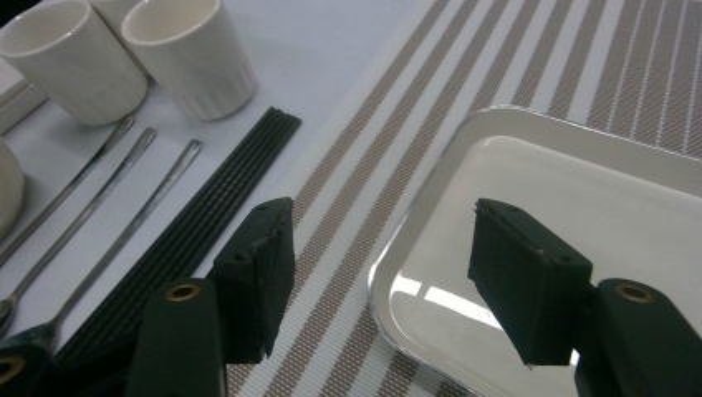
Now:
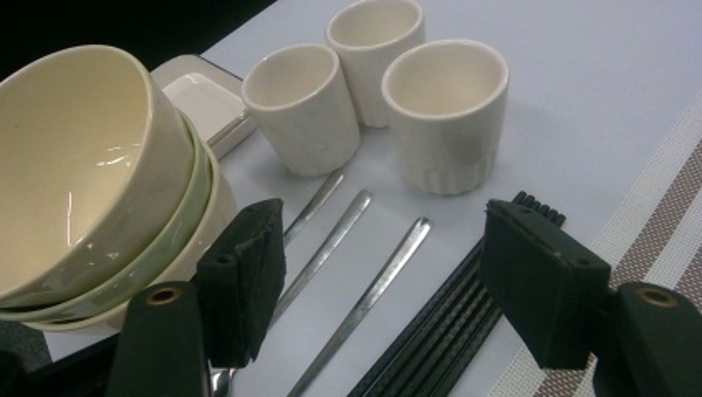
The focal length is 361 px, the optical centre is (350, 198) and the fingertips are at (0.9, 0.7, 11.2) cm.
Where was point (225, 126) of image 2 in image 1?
[6, 92]
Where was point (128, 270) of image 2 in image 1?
out of view
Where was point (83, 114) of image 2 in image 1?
out of view
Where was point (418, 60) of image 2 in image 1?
[157, 3]
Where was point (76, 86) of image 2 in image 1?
out of view
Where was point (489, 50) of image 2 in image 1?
out of view
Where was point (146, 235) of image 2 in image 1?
out of view
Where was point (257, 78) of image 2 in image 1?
[12, 33]
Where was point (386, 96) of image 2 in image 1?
[123, 32]
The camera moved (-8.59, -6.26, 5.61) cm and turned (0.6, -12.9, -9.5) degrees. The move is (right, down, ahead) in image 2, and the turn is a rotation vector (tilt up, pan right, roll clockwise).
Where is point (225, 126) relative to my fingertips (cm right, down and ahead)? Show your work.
Same point in image 1: (6, 92)
Lens distortion: small
Corrected for the turn = (6, 92) rotated by (-0.6, 12.9, 9.5) degrees = (153, 71)
Disparity in x = 153 − 225 = -72 px
Pixels from centre = 153 − 350 = -197 px
Depth = (focal length × move right − pixels from centre × move ahead) / disparity = (361 × (-8.59) − (-197) × 5.61) / (-72) = (-3100.99 − (-1105.17)) / (-72) = -1995.82 / (-72) = 27.7 cm
Right of the camera = (x − centre x) × depth / focal length = (225 − 350) × 27.7 / 361 = -9.6 cm
Down from the camera = (y − centre y) × depth / focal length = (126 − 198) × 27.7 / 361 = -5.5 cm
Offset = (right, down, depth) − fingertips = (-9.6, -5.5, 27.7) − (0.9, 0.7, 11.2) = (-10.5, -6.2, 16.5) cm
Between the fingers? no
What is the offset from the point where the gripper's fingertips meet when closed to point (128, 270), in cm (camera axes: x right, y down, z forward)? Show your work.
Same point in image 1: out of view, so can't triangulate
Depth by eye ≈ 14.7 cm
Right of the camera = (x − centre x) × depth / focal length = (128 − 350) × 14.7 / 361 = -9.0 cm
Down from the camera = (y − centre y) × depth / focal length = (270 − 198) × 14.7 / 361 = 2.9 cm
Offset = (right, down, depth) − fingertips = (-9.0, 2.9, 14.7) − (0.9, 0.7, 11.2) = (-9.9, 2.2, 3.5) cm
Between the fingers? no
